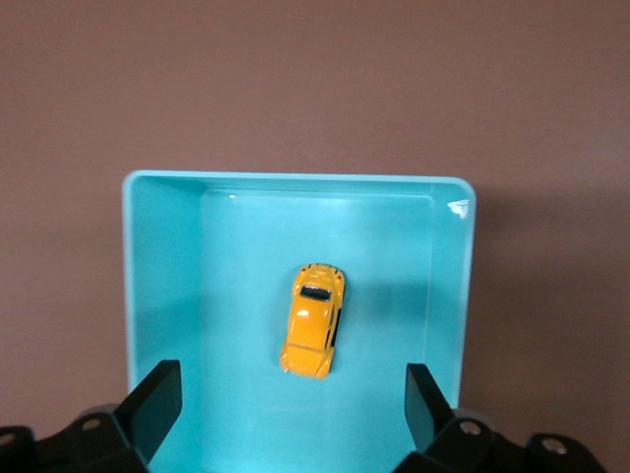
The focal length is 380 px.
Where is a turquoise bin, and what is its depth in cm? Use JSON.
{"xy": [220, 241], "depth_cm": 37.0}
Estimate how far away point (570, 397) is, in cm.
33.5
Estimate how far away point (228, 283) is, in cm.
37.3
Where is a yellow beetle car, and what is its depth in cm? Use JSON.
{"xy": [307, 354], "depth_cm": 33.7}
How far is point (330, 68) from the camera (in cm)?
33.5
